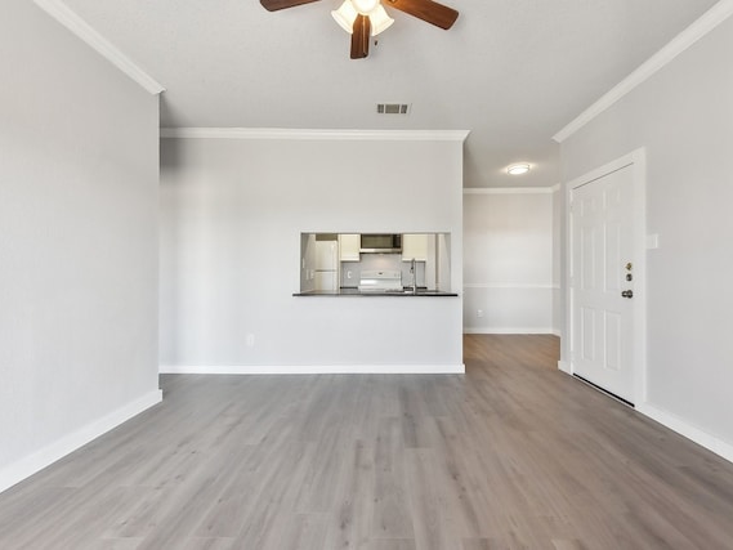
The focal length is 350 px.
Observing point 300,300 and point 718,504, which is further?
point 300,300

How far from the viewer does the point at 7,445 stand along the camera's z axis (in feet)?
5.89

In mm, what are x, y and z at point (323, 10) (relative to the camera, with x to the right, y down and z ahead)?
(-260, -1599, 2135)

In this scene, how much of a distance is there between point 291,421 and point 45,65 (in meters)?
2.73

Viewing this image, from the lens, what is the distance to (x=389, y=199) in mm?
3988

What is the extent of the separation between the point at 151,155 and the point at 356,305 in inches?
93.8

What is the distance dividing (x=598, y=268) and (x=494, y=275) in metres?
3.22

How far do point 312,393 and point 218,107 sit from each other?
283cm

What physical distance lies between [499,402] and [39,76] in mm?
3871

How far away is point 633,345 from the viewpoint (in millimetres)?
2866

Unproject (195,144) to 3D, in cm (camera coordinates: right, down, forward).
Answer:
(-190, -144, 389)

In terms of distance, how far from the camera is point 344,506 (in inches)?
64.9

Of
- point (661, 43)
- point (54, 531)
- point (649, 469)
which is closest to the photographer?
point (54, 531)

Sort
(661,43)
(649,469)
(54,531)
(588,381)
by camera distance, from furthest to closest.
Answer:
(588,381) > (661,43) > (649,469) > (54,531)

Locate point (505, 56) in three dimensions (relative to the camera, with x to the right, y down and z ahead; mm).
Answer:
(991, -1564, 2530)

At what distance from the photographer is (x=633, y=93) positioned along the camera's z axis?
113 inches

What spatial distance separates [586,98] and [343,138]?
92.7 inches

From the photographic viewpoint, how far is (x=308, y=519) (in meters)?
1.56

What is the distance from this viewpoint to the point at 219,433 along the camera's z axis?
243 centimetres

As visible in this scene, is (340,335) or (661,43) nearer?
(661,43)

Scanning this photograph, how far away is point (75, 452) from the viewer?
7.06 feet

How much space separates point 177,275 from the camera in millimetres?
3914

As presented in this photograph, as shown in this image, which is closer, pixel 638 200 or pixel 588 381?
pixel 638 200
